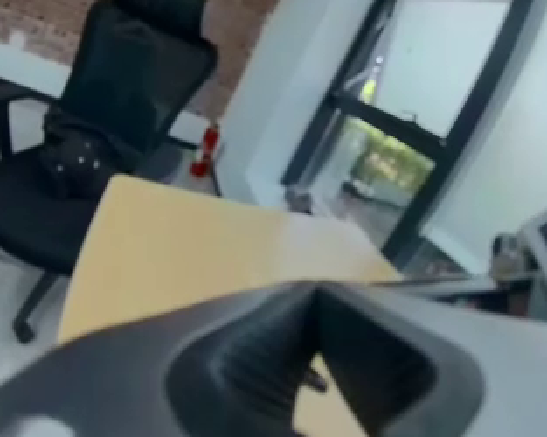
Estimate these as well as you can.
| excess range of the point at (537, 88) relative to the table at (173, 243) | 15.7cm |
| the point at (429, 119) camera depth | 99.5cm |
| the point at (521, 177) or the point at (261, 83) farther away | The point at (261, 83) |
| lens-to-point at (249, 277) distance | 42.5cm |
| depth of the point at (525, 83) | 60.5cm |
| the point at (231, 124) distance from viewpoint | 218.7cm |
